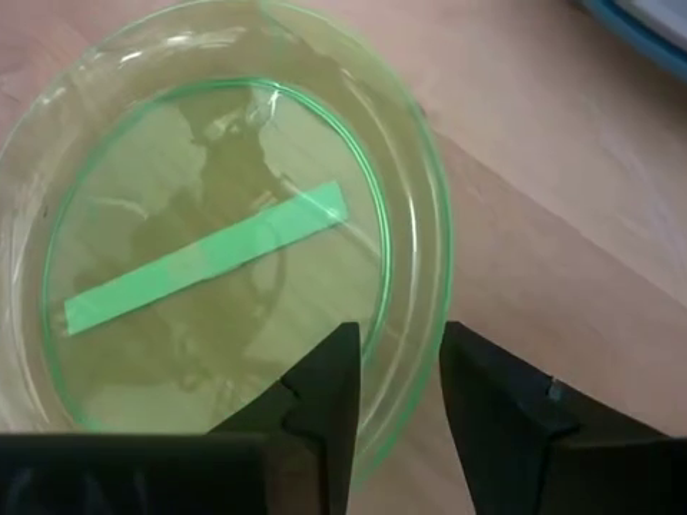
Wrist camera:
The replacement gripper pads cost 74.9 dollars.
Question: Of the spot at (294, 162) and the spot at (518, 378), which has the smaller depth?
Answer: the spot at (518, 378)

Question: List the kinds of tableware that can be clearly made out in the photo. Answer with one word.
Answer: Plate

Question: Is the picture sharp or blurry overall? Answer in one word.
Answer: Blurry

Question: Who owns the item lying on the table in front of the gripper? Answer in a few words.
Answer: The photo can't tell

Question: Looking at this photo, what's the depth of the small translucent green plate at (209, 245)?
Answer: about 136 millimeters

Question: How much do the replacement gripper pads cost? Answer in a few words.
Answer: 74.9 dollars

